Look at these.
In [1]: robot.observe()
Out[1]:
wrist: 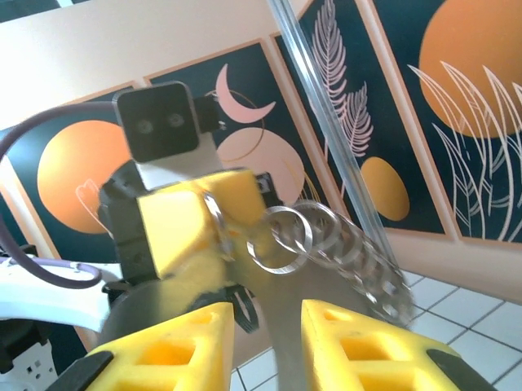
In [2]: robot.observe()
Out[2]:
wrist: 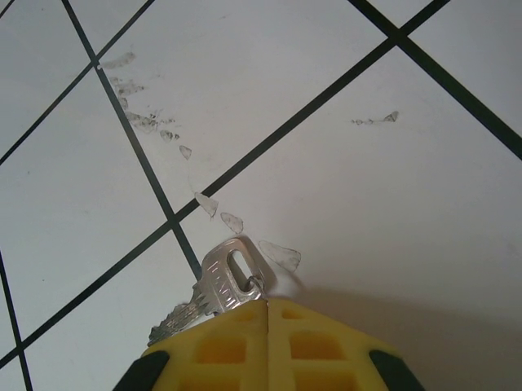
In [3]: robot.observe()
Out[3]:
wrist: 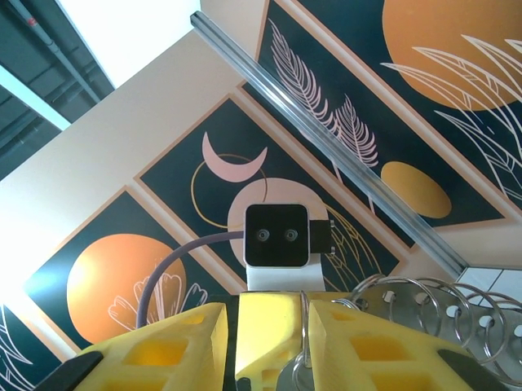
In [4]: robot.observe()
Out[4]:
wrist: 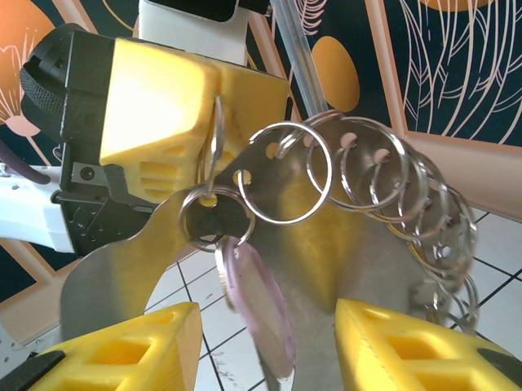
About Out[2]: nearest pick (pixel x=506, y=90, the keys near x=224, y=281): Pixel x=506, y=90.
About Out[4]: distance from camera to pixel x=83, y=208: 23 cm.
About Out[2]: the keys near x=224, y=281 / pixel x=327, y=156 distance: 5 cm.
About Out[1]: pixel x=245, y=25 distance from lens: 84 cm.
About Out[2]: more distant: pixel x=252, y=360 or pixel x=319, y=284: Pixel x=319, y=284.
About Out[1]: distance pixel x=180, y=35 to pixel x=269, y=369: 82 cm.
